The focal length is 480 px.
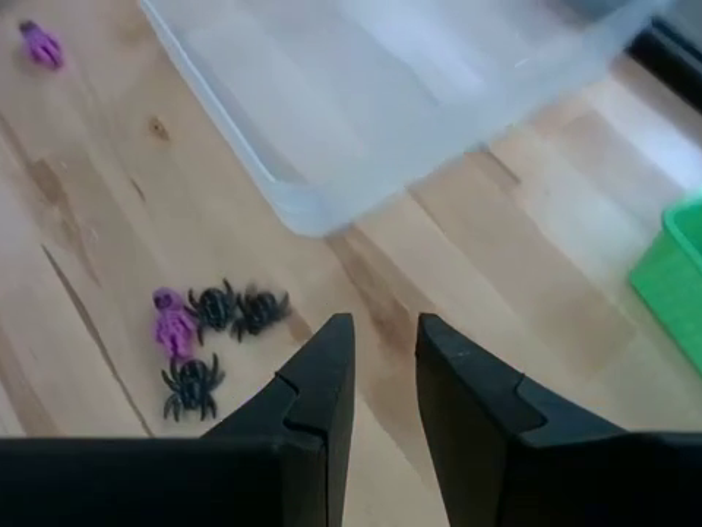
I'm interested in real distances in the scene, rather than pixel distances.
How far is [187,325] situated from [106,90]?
161mm

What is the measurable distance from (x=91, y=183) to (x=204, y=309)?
0.328ft

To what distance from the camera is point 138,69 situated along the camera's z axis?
0.288 meters

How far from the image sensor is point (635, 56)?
0.305 meters

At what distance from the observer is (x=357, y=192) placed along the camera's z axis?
0.261 metres

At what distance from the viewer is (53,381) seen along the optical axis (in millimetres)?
218

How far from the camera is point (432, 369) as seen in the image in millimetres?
92

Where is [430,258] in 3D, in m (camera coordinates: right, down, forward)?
(0.041, -0.003, 0.249)

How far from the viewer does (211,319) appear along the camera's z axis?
230 millimetres

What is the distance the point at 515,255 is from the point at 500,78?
0.119 metres

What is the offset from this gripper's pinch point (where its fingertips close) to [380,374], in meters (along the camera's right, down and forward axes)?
(0.005, 0.034, 0.117)

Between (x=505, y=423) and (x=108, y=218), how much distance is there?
0.243m

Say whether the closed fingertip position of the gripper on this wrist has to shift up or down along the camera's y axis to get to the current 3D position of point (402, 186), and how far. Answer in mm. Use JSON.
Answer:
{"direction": "up", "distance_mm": 61}

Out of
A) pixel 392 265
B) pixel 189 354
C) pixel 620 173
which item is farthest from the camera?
pixel 620 173

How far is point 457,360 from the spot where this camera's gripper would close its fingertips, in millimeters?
29

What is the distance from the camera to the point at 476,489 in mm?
72

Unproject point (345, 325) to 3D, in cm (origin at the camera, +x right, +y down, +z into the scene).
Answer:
(-0.1, 1.3, 9.9)

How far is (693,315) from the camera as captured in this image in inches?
8.29

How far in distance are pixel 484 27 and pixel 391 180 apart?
0.135 m

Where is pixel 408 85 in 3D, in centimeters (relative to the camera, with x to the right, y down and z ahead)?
(3.5, -10.8, 29.0)

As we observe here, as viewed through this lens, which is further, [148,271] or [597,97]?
[597,97]

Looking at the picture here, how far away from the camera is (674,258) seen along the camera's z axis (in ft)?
0.667

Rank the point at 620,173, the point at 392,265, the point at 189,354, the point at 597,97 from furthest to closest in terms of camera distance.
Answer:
the point at 597,97, the point at 620,173, the point at 392,265, the point at 189,354

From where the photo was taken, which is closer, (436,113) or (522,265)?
(522,265)

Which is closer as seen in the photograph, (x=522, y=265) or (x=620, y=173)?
(x=522, y=265)

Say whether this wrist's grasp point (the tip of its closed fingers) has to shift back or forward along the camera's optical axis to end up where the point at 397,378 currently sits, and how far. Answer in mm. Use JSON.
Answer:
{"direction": "forward", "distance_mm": 116}

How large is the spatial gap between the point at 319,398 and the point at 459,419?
0.026 m
